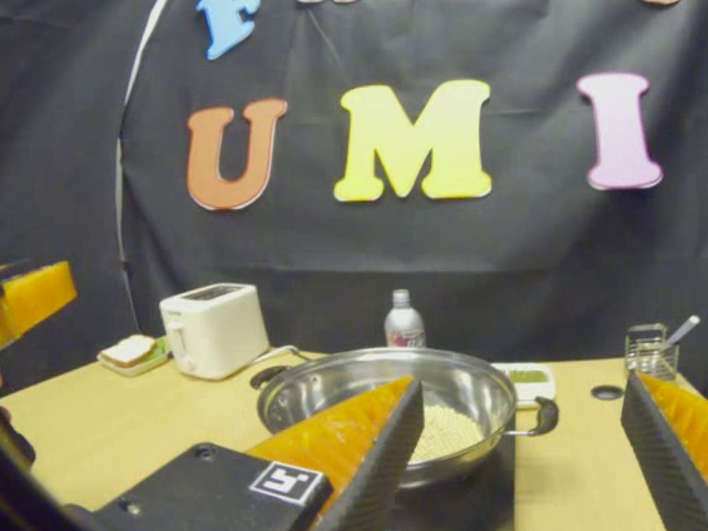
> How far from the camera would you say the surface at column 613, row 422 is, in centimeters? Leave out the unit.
41.1
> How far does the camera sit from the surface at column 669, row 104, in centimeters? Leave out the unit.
57.8
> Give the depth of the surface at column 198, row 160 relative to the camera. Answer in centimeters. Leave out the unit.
102.8
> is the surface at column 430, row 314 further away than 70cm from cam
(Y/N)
Y
